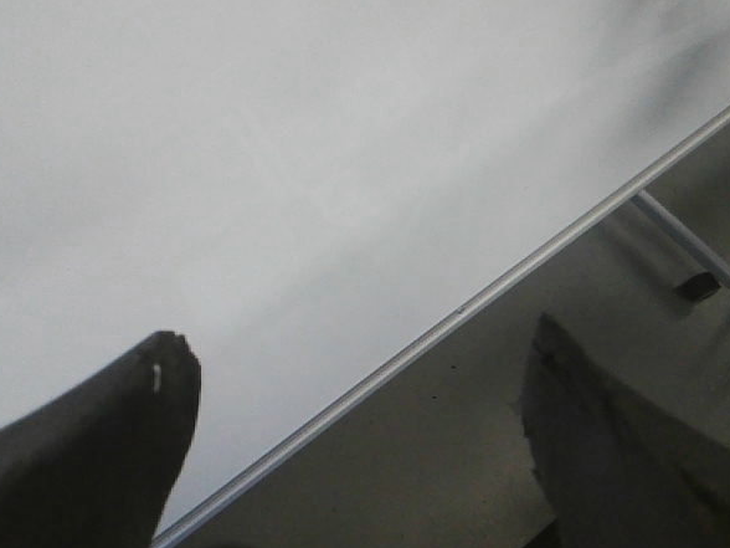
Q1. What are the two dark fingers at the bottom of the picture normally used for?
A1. gripping and picking things up

Q2. Work out which of the spot at pixel (419, 61) and the point near (679, 229) is closer to the camera.
A2. The spot at pixel (419, 61)

Q3. I want to know how far the point near (679, 229) is from the spot at pixel (85, 324). (Unit: centimetres) A rough figure will do.
A3. 114 centimeters

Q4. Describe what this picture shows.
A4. Two dark gripper fingers are in front of a large, pale flat surface with a thin metal edge, with a grey floor and a metal bar with a dark end below it.

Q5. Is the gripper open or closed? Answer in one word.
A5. open

Q6. How big is the depth gap between the spot at pixel (648, 306) and the spot at pixel (104, 332), in centimetres? A rough figure will do.
A6. 86 centimeters

